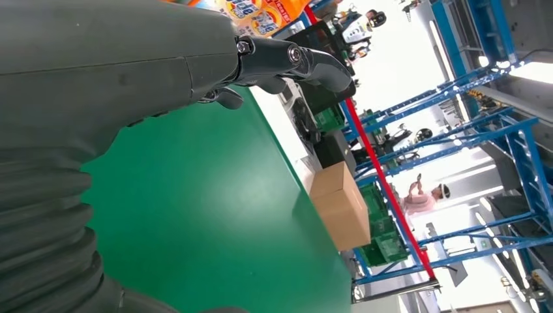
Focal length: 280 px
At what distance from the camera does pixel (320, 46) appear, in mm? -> about 1796 millimetres
